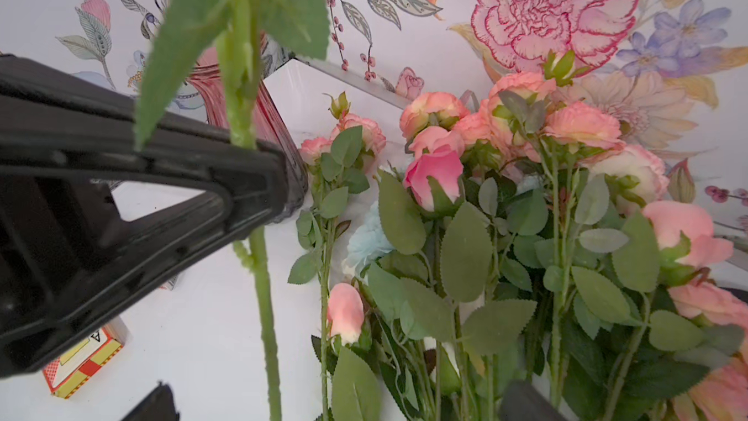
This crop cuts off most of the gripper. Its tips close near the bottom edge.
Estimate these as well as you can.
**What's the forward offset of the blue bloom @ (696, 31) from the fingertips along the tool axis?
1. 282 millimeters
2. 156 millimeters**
1.

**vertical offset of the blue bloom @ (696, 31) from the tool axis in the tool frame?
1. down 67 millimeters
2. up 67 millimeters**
2.

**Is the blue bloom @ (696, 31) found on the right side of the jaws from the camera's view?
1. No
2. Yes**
2.

